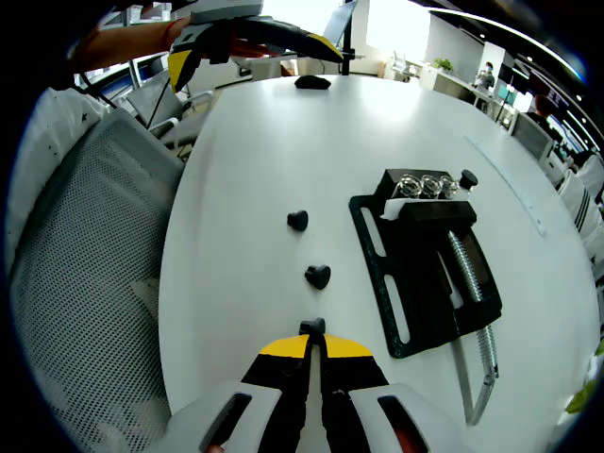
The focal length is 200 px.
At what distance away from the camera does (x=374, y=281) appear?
15.1cm

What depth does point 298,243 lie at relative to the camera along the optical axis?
17.2 cm

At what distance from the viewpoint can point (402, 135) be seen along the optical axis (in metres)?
0.283

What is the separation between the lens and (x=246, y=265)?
6.36 inches

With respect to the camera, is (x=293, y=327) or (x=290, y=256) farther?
(x=290, y=256)

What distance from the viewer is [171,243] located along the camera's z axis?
173mm

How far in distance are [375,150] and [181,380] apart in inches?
13.39

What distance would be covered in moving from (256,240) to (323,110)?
0.299m

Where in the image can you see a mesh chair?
[85,282]

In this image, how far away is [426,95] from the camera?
48.4cm

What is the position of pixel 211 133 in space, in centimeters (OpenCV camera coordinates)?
(-17.8, -19.6, 29.2)

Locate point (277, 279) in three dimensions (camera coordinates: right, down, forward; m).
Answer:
(-0.026, 0.030, 0.155)

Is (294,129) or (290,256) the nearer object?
(290,256)

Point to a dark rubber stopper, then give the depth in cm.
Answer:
[467,177], 13.0 cm

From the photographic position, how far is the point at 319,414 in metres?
0.101

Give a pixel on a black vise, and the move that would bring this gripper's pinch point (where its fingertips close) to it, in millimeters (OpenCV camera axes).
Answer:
[429,275], offset (85, -37, 5)

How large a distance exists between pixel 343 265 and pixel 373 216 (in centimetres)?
6.0

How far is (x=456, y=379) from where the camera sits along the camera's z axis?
0.339ft

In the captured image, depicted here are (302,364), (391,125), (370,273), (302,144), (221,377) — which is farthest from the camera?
(391,125)

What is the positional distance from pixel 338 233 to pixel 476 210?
0.200 metres
